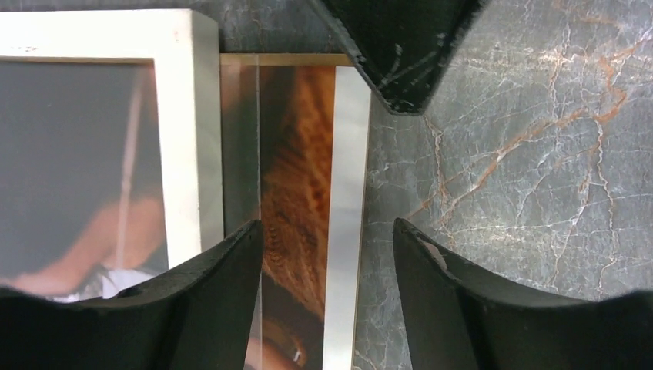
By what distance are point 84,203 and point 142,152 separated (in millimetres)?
57

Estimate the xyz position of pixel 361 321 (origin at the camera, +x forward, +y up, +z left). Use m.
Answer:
(0.181, -0.074, -0.016)

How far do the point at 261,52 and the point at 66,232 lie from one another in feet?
0.562

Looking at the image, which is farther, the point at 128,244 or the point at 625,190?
the point at 128,244

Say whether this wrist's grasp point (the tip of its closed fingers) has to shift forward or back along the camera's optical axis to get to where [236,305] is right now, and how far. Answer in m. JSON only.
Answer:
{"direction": "back", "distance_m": 0.043}

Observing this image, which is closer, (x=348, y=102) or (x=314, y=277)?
(x=348, y=102)

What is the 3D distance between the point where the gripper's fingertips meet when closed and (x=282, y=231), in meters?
0.035

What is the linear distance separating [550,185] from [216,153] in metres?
0.155

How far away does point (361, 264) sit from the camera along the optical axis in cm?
17.4

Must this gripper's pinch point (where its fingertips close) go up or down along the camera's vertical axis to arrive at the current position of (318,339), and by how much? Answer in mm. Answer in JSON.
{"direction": "down", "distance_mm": 66}

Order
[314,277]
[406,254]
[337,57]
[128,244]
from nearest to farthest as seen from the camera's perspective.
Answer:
[406,254] < [337,57] < [314,277] < [128,244]

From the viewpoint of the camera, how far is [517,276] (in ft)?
0.515

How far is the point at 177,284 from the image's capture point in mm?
80

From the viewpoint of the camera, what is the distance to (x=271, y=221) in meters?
0.175

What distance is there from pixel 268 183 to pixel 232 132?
0.032 m

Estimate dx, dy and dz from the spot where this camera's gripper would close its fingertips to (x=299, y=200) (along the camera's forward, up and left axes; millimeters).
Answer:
(19, 12, 14)

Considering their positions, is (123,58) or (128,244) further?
(128,244)

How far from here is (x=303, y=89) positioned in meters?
0.155

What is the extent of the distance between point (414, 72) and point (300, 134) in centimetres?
7.8

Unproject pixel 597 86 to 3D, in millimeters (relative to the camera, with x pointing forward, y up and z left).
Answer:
(134, 40, -108)

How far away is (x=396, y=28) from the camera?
3.23 inches

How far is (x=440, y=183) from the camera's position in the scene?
0.156m

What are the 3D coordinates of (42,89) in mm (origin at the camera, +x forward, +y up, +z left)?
(193, 57, 169)

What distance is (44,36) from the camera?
0.157 meters

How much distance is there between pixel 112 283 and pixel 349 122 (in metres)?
0.183

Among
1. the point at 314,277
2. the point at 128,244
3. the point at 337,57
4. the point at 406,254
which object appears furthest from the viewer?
the point at 128,244

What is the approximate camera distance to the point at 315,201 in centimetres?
16.6
